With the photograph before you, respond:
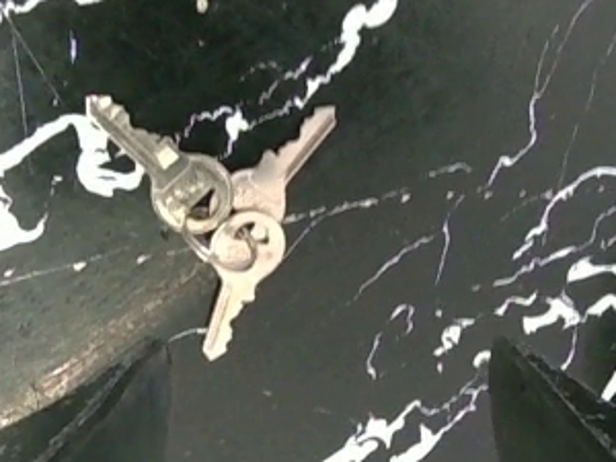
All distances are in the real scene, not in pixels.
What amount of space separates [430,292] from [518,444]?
10.2cm

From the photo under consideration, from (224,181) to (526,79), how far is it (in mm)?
84

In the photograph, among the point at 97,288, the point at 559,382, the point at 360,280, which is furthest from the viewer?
the point at 360,280

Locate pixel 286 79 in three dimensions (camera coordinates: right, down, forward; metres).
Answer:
(-0.005, -0.036, 0.190)

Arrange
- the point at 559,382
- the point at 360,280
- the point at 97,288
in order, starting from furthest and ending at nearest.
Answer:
the point at 360,280 → the point at 97,288 → the point at 559,382

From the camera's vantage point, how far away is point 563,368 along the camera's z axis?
0.806ft

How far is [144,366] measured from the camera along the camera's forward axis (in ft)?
0.417

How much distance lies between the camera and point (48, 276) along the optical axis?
0.189m

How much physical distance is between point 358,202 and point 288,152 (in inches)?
0.93

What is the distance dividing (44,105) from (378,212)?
0.085m

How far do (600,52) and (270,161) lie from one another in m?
0.095

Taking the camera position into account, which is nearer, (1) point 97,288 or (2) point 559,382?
(2) point 559,382

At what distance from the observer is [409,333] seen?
0.736 ft

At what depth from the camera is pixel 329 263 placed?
0.210 meters

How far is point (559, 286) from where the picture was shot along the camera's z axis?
0.235 metres

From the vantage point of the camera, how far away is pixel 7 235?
0.600ft

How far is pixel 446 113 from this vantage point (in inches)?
8.08

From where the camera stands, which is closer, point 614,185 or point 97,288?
point 97,288

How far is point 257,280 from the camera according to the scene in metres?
0.203

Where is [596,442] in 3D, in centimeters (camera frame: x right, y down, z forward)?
(3.3, 2.4, 9.0)

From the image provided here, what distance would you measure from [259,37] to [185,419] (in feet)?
0.327

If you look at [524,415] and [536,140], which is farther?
[536,140]

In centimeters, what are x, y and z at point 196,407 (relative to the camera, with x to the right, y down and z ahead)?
(-2.9, 4.6, 21.2)
